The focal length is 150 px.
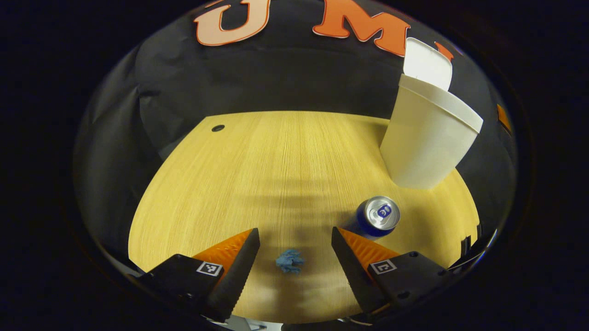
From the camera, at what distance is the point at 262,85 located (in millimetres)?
429

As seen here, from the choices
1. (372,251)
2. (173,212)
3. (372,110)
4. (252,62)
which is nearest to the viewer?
(372,251)

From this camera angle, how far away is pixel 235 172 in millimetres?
325

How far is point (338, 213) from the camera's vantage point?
0.26m

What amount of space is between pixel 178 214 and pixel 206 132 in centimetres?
33.8

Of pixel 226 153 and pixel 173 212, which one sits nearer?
pixel 173 212

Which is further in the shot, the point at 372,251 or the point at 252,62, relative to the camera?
the point at 252,62

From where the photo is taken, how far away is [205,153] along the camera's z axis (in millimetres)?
371

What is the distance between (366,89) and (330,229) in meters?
0.54

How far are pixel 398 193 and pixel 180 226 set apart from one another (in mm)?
521

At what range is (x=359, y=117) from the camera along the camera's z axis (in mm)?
540

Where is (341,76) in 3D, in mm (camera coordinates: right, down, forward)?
(166, -368, 403)

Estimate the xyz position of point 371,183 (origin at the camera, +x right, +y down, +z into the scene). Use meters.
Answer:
(0.185, 0.043, 0.319)

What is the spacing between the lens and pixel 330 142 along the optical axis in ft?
1.36

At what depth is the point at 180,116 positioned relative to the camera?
45.0 centimetres

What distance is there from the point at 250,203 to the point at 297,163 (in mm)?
148

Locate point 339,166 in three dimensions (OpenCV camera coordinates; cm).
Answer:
(11.1, -0.5, 34.8)

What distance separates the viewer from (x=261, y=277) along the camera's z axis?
170 millimetres

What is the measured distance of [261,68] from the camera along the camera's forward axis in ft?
1.21

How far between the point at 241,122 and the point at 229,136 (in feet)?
0.30

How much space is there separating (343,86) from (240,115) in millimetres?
409

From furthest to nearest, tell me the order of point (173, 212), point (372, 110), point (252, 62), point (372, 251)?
point (372, 110) > point (252, 62) > point (173, 212) > point (372, 251)

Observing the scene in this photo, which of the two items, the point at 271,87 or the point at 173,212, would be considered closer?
the point at 173,212
